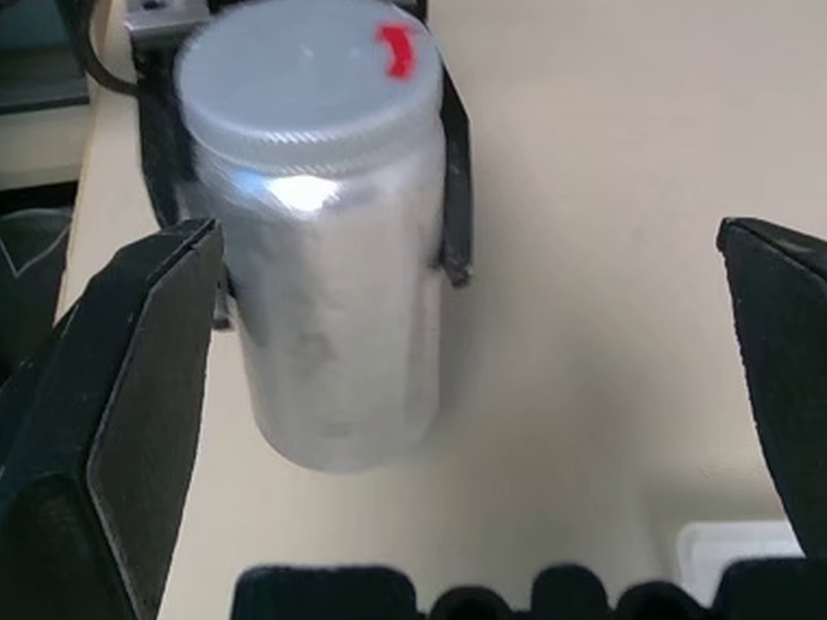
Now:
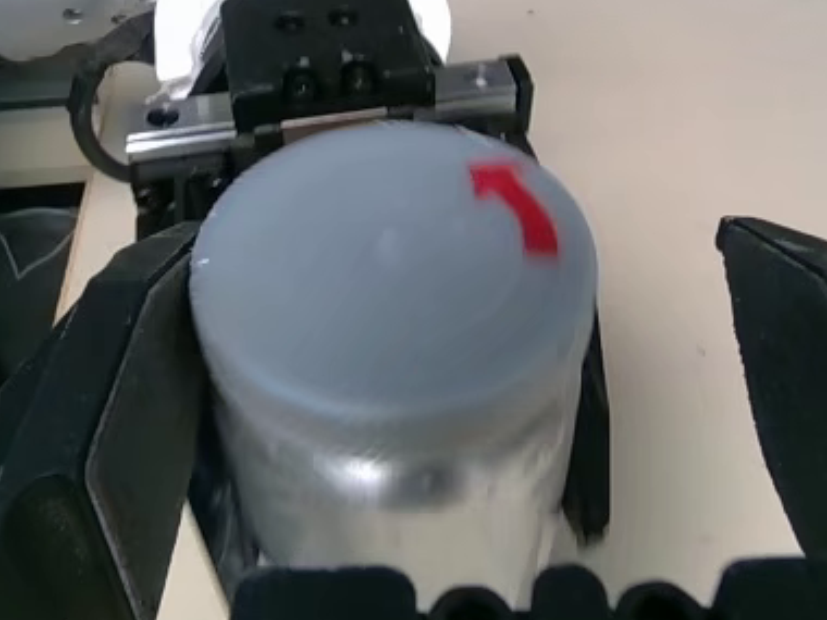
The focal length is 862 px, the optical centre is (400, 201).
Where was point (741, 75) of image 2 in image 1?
[667, 7]
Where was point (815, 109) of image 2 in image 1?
[733, 32]
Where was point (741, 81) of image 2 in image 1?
[667, 12]
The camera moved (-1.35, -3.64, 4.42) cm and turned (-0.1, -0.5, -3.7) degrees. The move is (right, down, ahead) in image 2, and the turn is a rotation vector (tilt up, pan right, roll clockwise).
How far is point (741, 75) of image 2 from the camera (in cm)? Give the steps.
In image 1: (667, 7)
Lens distortion: small
Without the rotation = (667, 7) rotated by (0.1, 0.5, 3.7) degrees = (687, 23)
Parallax in x = 687 − 741 = -54 px
Pixels from centre = 687 − 400 = 287 px
Depth = (focal length × move right − pixels from centre × move ahead) / parallax = (862 × (-1.35) − 287 × 4.42) / (-54) = (-1163.7 − 1268.54) / (-54) = -2432.24 / (-54) = 45.0 cm
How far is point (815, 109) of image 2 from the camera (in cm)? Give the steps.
In image 1: (733, 32)
Lens distortion: small
Without the rotation = (733, 32) rotated by (0.1, 0.5, 3.7) degrees = (752, 52)
Parallax in x = 752 − 815 = -63 px
Pixels from centre = 752 − 400 = 352 px
Depth = (focal length × move right − pixels from centre × move ahead) / parallax = (862 × (-1.35) − 352 × 4.42) / (-63) = (-1163.7 − 1555.84) / (-63) = -2719.54 / (-63) = 43.2 cm
